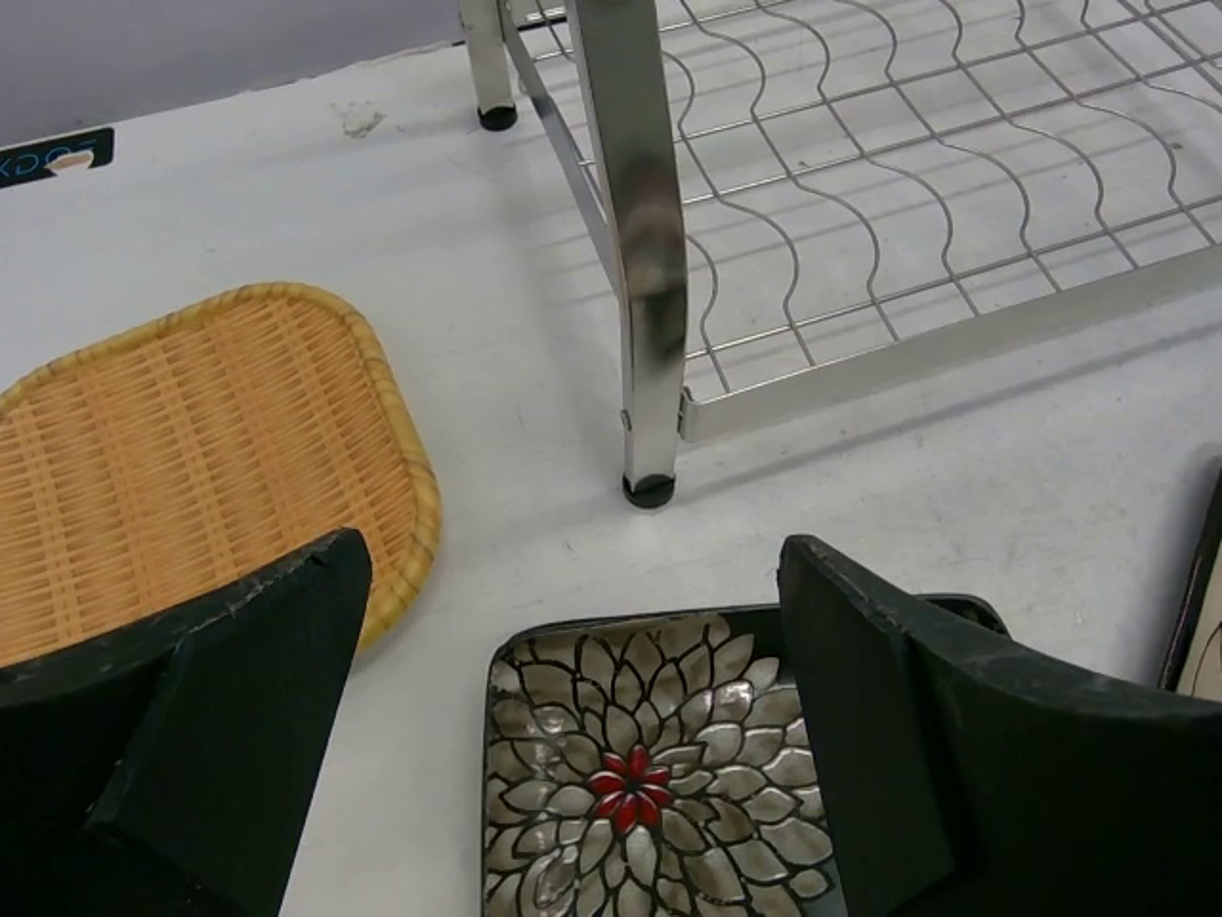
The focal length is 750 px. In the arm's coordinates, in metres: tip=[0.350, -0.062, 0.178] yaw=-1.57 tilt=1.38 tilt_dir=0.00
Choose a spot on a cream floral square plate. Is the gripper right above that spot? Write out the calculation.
Cream floral square plate: at (652, 784)
Where the gripper would land: (596, 696)
Gap right in the picture ≈ 0.019 m
Gap up in the picture ≈ -0.029 m
Picture right, in the arm's axes = (cos(yaw), sin(yaw)) = (cos(-1.57), sin(-1.57)) = (0.001, -1.000)
Picture up, in the arm's axes = (-sin(yaw), cos(yaw)) = (1.000, 0.001)
Move = gap right × picture right + gap up × picture up = 0.019 × (0.001, -1.000) + (-0.029) × (1.000, 0.001) = (-0.029, -0.019) m
Target = tip + move = (0.350, -0.062) + (-0.029, -0.019) = (0.321, -0.081) m
Length of the move = √((-0.029)² + (-0.019)²) = 0.035 m
Lined up (within 0.02 m)? 0.035 ≥ 0.02, so no
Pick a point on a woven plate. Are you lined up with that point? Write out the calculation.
Woven plate: at (197, 444)
Where the gripper would land: (596, 696)
Gap right in the picture ≈ -0.189 m
Gap up in the picture ≈ 0.118 m
Picture right, in the arm's axes = (cos(yaw), sin(yaw)) = (cos(-1.57), sin(-1.57)) = (0.001, -1.000)
Picture up, in the arm's axes = (-sin(yaw), cos(yaw)) = (1.000, 0.001)
Move = gap right × picture right + gap up × picture up = -0.189 × (0.001, -1.000) + 0.118 × (1.000, 0.001) = (0.118, 0.189) m
Target = tip + move = (0.350, -0.062) + (0.118, 0.189) = (0.468, 0.127) m
Length of the move = √(0.118² + 0.189²) = 0.223 m
Lined up (within 0.02 m)? 0.223 ≥ 0.02, so no
